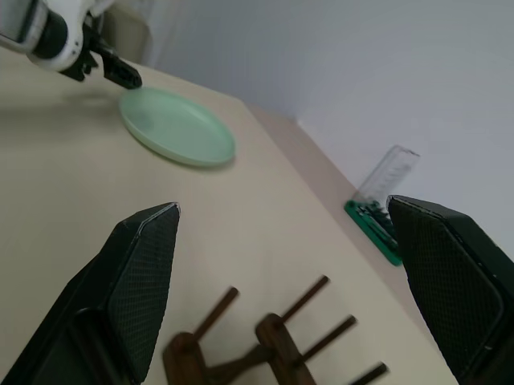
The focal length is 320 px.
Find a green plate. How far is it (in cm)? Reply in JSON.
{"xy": [179, 128], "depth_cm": 53.8}
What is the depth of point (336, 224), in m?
0.57
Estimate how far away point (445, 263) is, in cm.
7.3
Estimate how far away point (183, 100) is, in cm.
59.6
